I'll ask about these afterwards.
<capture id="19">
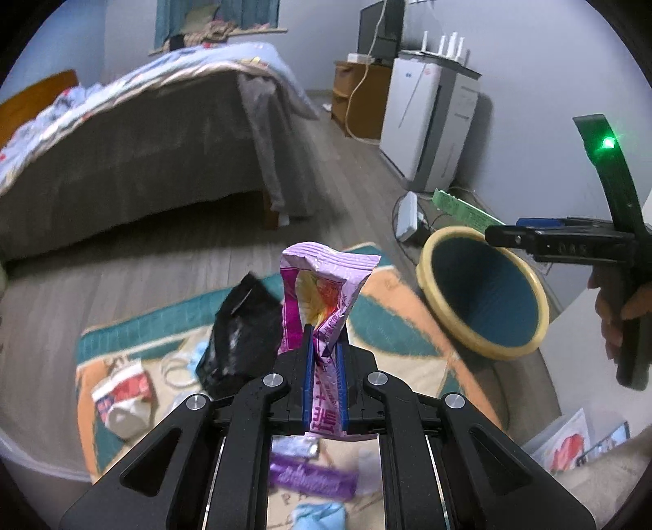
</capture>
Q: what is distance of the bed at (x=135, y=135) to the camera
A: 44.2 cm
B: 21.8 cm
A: A
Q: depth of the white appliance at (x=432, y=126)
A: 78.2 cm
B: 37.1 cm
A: A
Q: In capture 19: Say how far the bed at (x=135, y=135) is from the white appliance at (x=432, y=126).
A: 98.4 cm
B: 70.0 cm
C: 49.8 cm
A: A
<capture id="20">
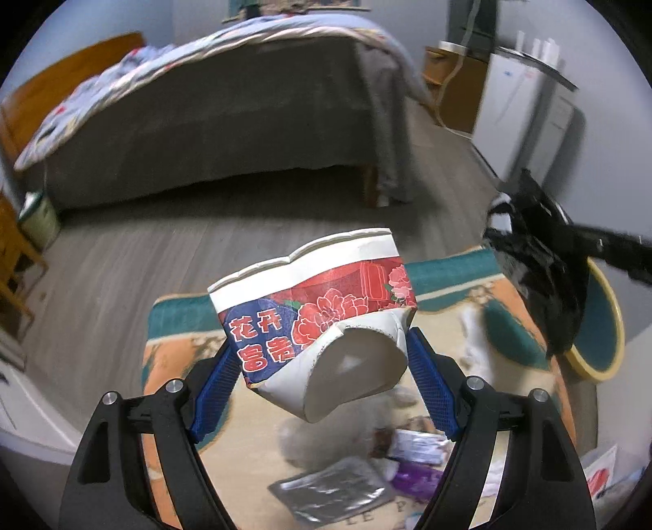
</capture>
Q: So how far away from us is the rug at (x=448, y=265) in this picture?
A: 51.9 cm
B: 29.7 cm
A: B
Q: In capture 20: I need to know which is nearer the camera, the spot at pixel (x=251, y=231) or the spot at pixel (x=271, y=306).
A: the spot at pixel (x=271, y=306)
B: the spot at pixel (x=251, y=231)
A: A
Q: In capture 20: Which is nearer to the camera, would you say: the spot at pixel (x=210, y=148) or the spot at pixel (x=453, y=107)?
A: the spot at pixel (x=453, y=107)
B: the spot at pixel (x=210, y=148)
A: B
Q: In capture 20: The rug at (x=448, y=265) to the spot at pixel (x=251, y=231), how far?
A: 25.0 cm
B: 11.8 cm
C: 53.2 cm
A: C
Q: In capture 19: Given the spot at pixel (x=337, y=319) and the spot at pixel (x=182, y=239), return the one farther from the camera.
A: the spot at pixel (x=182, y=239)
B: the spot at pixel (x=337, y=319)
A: A
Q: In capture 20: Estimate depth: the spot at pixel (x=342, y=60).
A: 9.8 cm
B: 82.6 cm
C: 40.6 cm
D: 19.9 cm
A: C
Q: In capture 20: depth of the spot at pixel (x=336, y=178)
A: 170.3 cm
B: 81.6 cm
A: B
